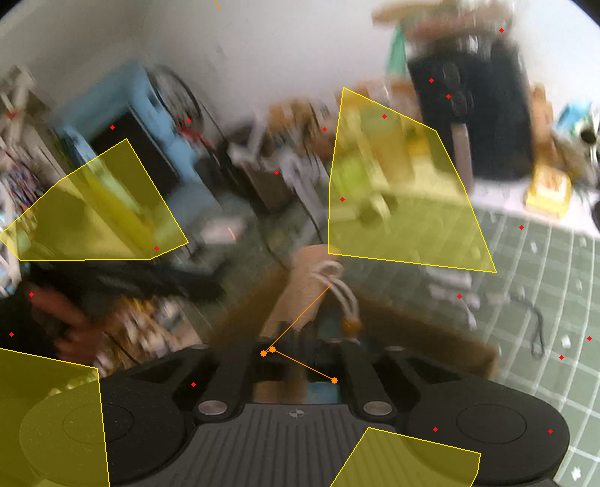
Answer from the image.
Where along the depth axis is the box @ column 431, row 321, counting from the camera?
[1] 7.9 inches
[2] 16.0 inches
[1]
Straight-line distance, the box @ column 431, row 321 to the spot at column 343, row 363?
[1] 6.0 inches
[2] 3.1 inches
[1]
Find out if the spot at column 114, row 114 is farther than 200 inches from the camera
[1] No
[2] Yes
[1]
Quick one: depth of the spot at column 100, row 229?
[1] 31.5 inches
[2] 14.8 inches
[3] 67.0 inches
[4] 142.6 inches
[3]
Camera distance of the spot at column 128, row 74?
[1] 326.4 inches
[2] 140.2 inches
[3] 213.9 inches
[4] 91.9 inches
[4]
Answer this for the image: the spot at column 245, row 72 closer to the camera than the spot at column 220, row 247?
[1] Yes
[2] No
[2]
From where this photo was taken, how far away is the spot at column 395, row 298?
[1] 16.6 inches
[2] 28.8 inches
[1]
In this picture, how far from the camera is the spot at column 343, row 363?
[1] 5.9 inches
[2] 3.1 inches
[2]
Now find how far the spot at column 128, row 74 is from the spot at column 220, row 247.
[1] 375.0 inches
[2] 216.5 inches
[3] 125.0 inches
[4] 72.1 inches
[3]
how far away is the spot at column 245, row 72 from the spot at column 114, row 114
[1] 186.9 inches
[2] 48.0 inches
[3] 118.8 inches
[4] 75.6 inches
[3]
